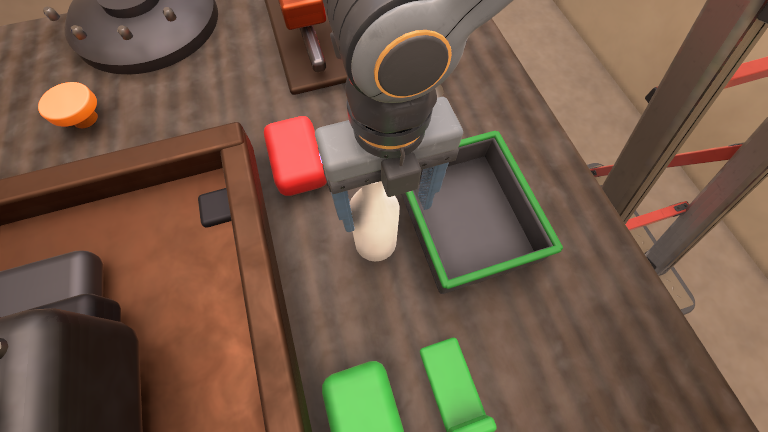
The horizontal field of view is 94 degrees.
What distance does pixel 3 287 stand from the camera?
1.581ft

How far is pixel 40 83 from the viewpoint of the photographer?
2.458 ft

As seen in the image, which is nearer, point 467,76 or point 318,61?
point 318,61

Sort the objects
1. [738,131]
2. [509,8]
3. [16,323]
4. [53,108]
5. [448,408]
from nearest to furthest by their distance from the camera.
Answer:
[16,323] < [448,408] < [53,108] < [738,131] < [509,8]

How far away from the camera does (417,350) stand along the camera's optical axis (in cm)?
53.7

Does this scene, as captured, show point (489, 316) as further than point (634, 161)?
No

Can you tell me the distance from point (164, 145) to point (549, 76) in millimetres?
1826

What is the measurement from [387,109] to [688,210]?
1.15m

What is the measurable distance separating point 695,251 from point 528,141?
1263mm

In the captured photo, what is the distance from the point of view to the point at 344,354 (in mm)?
535

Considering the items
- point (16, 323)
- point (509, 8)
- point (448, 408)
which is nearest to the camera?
point (16, 323)

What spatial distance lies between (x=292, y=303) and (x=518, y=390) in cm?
35.9

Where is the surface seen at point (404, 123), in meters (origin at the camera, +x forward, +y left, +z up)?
(0.260, -0.015, 0.067)

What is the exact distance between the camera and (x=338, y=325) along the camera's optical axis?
0.55m

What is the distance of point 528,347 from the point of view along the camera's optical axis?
1.769ft

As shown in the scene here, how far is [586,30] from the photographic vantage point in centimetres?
189.4

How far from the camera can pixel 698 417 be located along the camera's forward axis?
502mm

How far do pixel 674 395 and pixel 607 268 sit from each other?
19.3 centimetres

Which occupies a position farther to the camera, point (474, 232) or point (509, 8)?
point (509, 8)

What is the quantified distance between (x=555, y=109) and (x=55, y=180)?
184.4cm

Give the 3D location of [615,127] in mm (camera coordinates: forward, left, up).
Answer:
(1694, -1093, 418)

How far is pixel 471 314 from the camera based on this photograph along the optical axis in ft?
1.83

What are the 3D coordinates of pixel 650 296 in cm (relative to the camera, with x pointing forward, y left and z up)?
(57.1, -42.4, -12.8)
